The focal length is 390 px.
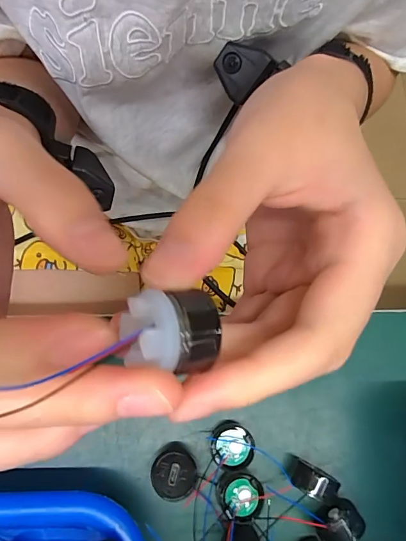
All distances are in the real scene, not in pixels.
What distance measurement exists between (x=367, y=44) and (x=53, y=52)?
0.698ft

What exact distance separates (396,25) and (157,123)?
0.17 metres

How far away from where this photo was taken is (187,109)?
0.972ft

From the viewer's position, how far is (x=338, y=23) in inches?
9.52

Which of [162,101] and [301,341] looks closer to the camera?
[301,341]

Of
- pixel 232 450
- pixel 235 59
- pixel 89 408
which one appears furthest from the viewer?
pixel 235 59

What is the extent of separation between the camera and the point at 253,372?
0.309 ft

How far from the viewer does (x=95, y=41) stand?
216 mm

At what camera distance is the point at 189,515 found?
18.9 cm

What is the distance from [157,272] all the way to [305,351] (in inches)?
1.63

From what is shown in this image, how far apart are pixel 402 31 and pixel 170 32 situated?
159 millimetres

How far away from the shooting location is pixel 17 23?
0.722ft

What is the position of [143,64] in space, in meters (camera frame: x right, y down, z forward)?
(-0.036, -0.124, 0.237)

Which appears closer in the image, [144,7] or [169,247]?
[169,247]

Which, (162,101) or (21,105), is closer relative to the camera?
(21,105)

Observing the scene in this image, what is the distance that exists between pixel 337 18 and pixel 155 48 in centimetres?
11.5

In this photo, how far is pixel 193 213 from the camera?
102 mm

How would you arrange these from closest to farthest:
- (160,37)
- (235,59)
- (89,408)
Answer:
(89,408) < (160,37) < (235,59)

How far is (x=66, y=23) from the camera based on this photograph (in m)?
0.21

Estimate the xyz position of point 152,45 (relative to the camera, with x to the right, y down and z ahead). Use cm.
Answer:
(-2.9, -12.9, 22.4)

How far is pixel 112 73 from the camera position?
23.3 centimetres

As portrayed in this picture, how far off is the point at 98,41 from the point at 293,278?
177 millimetres

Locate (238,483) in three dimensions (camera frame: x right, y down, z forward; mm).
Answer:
(17, 101, 186)
